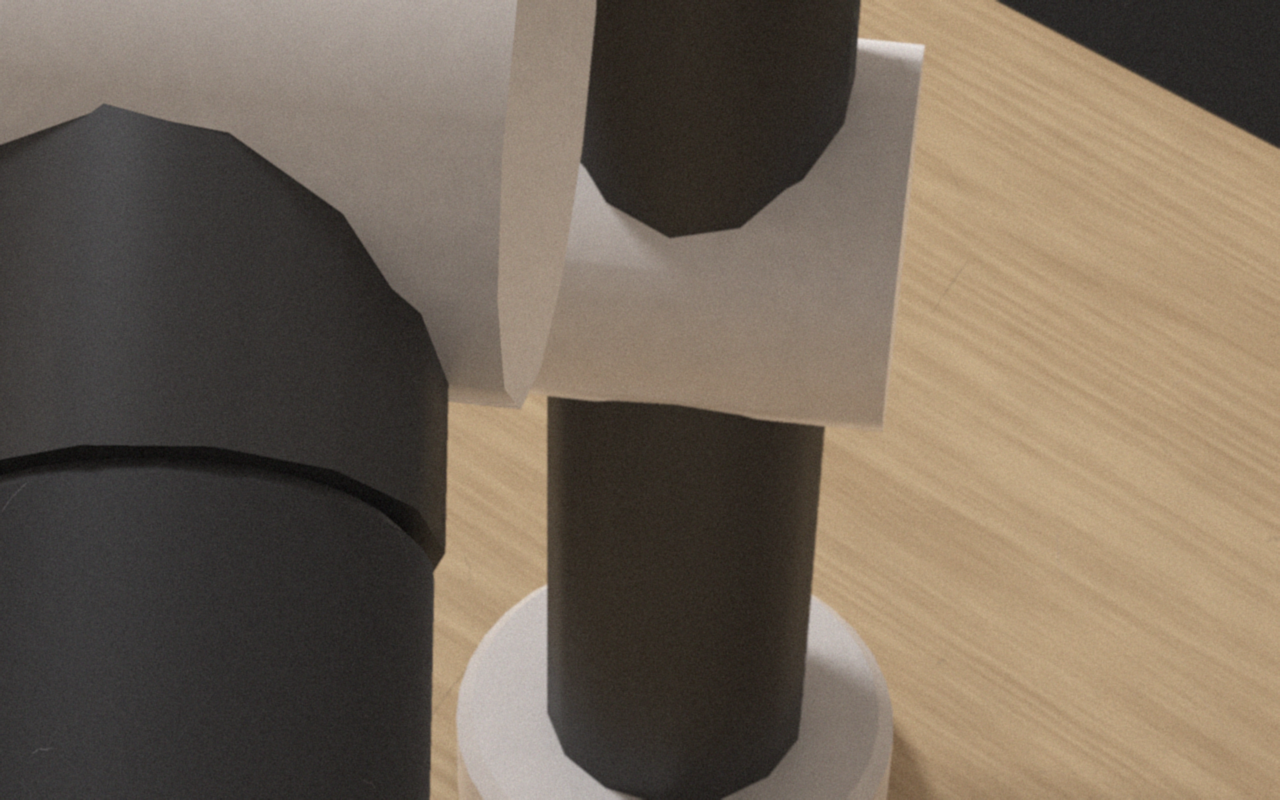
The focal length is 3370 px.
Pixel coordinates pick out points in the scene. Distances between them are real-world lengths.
point-to-point distance the spot at (823, 595)–the spot at (851, 301) = 24.4 centimeters.
the spot at (846, 711) → the spot at (630, 631) length = 8.7 centimeters.
depth excess of the spot at (825, 661) over the spot at (851, 301) = 16.9 centimeters.
depth of the spot at (846, 711) = 85.9 centimeters.
sensor-to-spot at (823, 595) distance = 93.5 centimeters.
